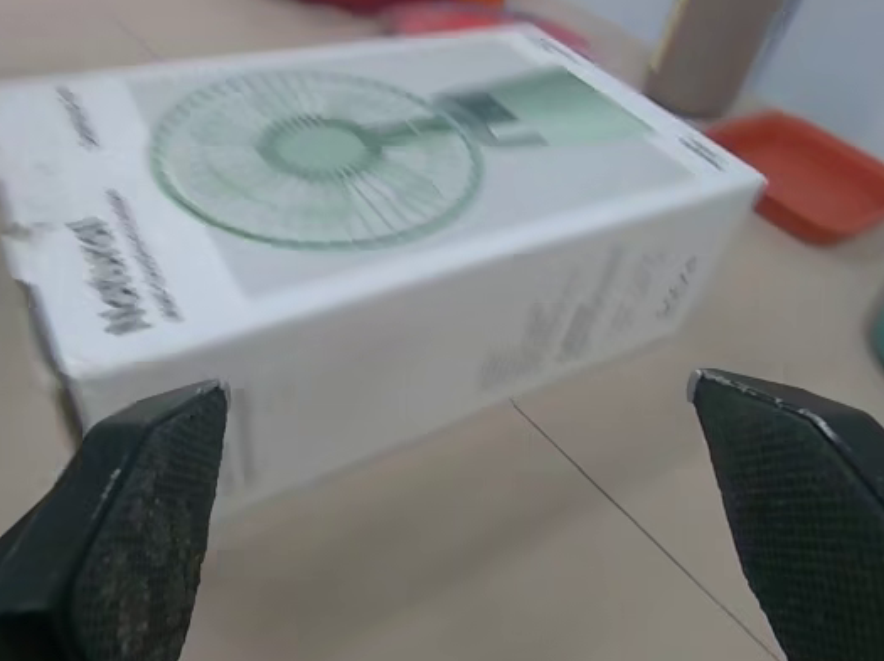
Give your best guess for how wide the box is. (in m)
Approx. 0.160 m.
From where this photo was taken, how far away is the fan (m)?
Approx. 0.204 m.
